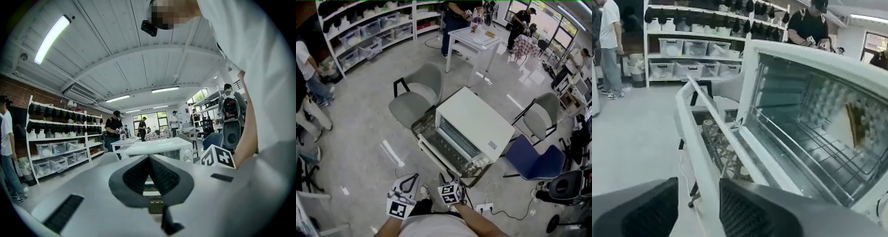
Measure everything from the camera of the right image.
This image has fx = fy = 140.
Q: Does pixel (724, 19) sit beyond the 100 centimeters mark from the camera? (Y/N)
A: Y.
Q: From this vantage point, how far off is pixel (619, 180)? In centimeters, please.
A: 78.9
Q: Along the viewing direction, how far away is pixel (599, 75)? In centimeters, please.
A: 207.2
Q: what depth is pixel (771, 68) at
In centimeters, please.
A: 38.0
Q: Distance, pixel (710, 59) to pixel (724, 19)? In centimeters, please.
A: 86.5
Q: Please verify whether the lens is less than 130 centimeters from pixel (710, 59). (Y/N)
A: N.
